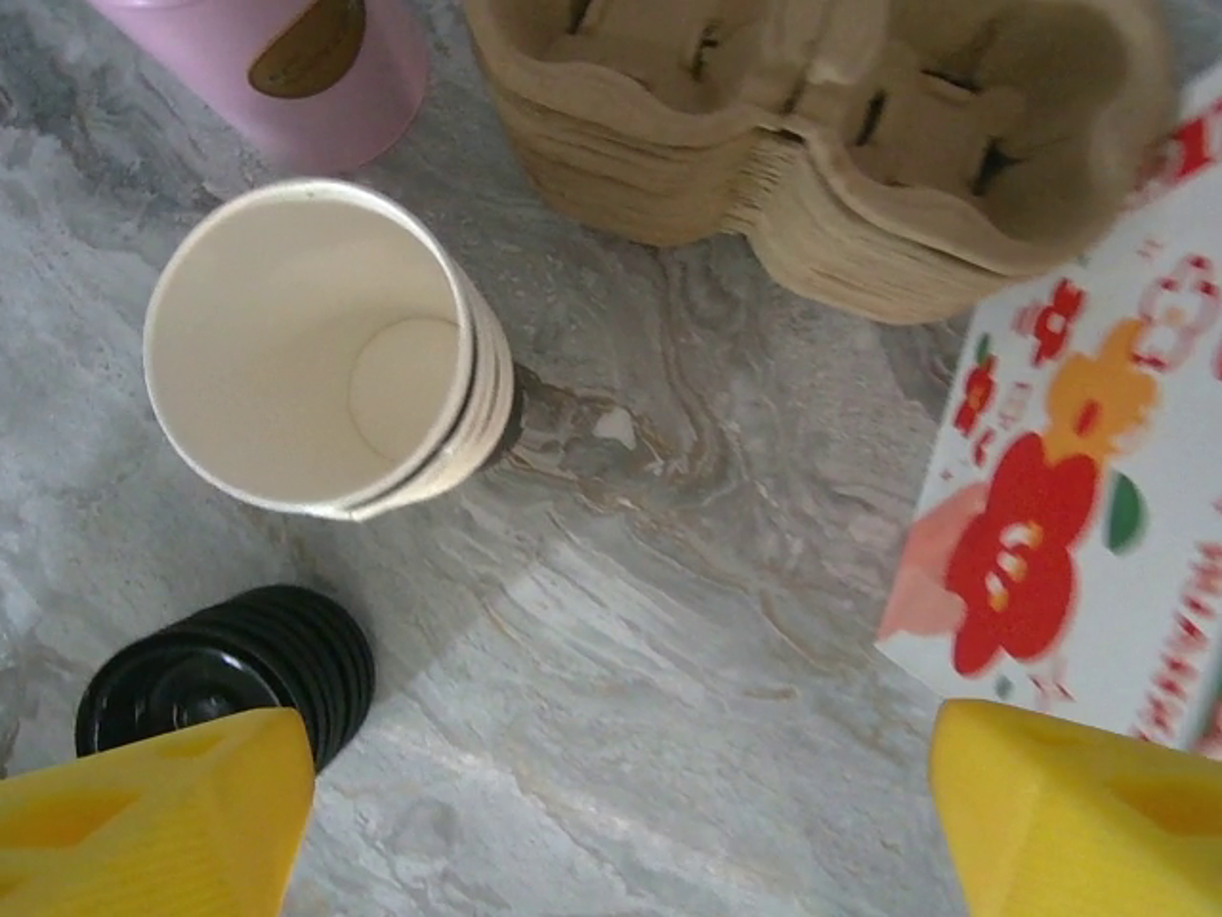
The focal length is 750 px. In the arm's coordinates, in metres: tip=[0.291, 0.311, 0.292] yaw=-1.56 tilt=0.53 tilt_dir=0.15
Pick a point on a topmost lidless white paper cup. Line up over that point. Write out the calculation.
Topmost lidless white paper cup: at (316, 316)
Spot straight below the gripper: (665, 579)
Gap right in the picture: about -0.114 m
Gap up in the picture: about 0.099 m
Picture right, in the arm's axes = (cos(yaw), sin(yaw)) = (cos(-1.56), sin(-1.56)) = (0.011, -1.000)
Picture up, in the arm's axes = (-sin(yaw), cos(yaw)) = (1.000, 0.011)
Move = gap right * picture right + gap up * picture up = -0.114 * (0.011, -1.000) + 0.099 * (1.000, 0.011) = (0.098, 0.115) m
Target = tip + move = (0.291, 0.311) + (0.098, 0.115) = (0.389, 0.426) m
Distance to move = sqrt(0.098^2 + 0.115^2) = 0.151 m
Lined up already (within 0.02 m)? 0.151 >= 0.02, so no
